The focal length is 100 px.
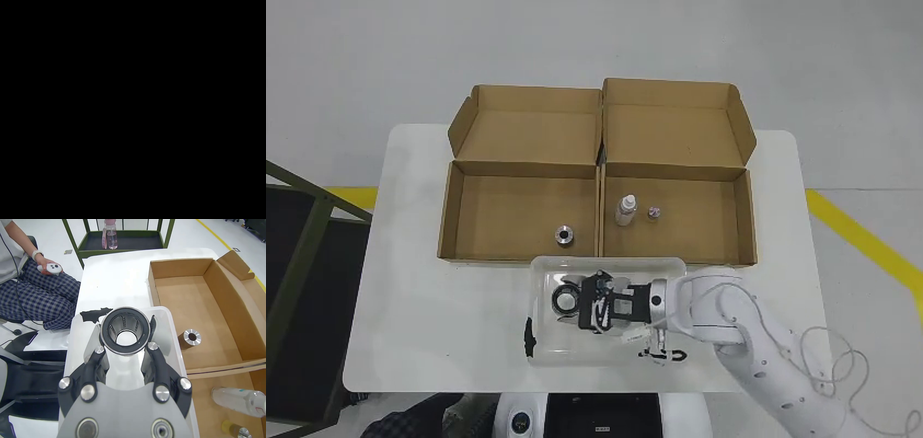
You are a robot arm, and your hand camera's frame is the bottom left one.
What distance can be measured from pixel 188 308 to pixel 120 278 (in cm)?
26.5

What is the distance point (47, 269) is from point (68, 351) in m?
0.527

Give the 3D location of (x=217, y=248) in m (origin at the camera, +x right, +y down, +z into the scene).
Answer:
(1.444, -1.231, 1.442)

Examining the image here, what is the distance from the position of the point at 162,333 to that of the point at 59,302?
548mm

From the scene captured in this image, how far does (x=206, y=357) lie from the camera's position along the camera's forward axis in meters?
0.237

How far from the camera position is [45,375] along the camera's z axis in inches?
20.38

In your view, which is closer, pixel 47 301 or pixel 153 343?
pixel 153 343

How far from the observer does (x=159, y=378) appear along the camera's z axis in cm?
6.5

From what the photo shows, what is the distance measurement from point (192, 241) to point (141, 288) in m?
2.022

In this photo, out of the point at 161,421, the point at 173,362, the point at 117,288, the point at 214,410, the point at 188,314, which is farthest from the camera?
the point at 117,288

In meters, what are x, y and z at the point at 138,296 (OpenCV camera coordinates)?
(0.031, -0.096, 0.336)

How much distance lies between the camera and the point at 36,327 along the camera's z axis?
2.155ft

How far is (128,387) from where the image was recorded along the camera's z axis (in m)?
0.227

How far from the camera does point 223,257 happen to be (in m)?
0.284

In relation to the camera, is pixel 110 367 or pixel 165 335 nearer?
pixel 165 335

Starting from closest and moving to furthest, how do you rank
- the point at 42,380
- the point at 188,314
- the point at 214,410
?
1. the point at 214,410
2. the point at 188,314
3. the point at 42,380

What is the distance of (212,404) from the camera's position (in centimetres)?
19.7

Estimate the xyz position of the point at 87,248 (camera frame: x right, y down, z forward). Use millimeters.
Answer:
(-342, -637, 792)

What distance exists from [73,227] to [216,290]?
9.293 feet

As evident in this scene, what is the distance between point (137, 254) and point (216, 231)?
2.663m

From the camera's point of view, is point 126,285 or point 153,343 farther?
point 126,285

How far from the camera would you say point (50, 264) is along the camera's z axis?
0.475 meters

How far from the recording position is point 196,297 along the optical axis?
1.028 feet
